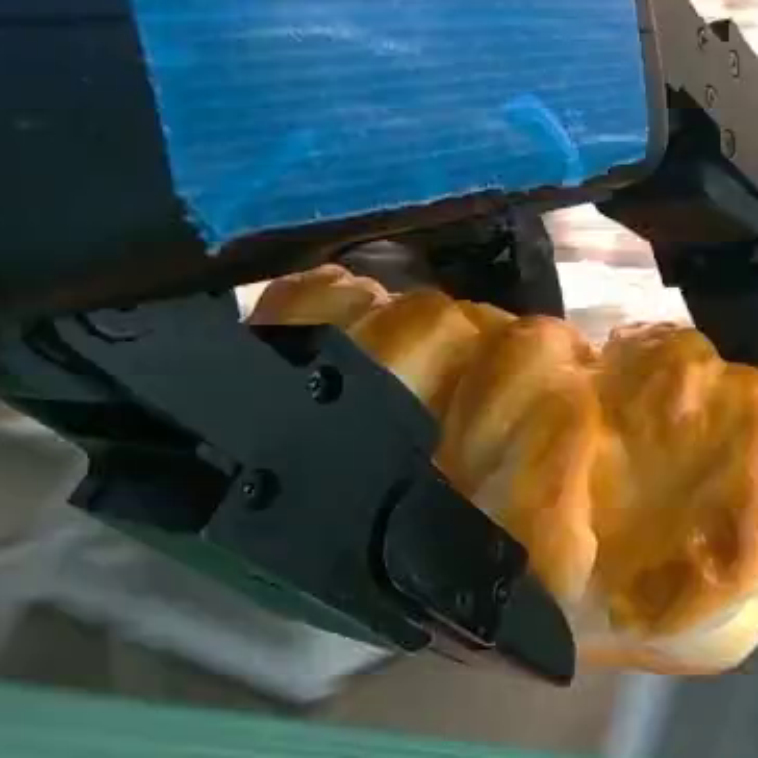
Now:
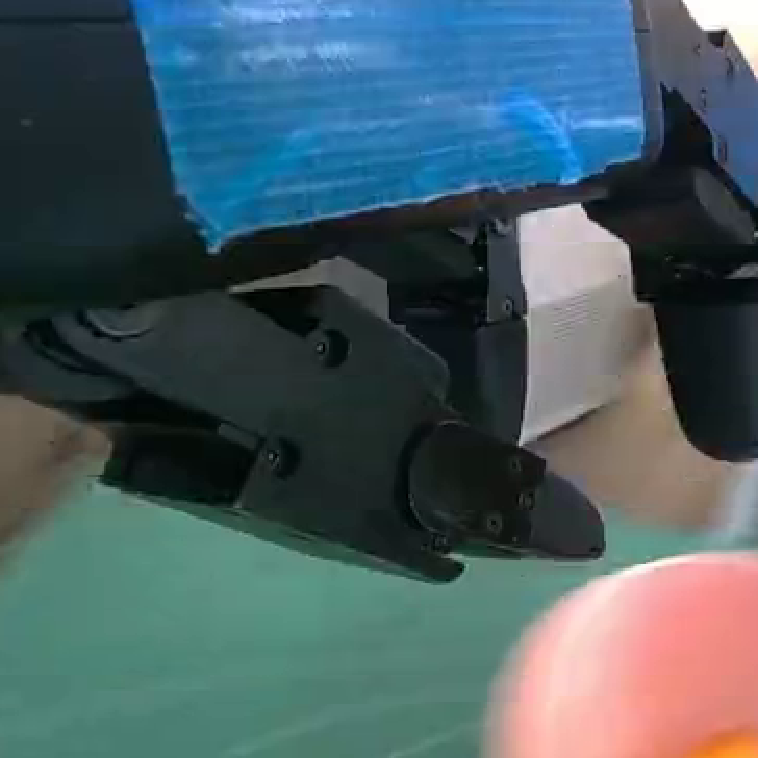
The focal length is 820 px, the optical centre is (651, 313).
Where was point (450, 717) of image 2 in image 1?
out of view
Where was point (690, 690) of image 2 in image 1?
out of view
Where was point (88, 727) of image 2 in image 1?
out of view
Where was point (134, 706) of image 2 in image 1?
out of view
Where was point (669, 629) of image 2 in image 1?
out of view
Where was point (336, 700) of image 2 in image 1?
out of view
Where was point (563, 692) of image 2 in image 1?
out of view
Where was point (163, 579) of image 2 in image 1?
out of view
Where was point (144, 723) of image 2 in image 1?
out of view
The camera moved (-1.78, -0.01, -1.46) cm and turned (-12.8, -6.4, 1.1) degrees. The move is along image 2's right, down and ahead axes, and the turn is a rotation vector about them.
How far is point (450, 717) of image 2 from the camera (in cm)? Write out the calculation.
Match in image 1: out of view, so can't triangulate
Depth by eye ≈ 32.8 cm
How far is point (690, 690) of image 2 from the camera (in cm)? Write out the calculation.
Match in image 1: out of view, so can't triangulate
Depth by eye ≈ 31.3 cm
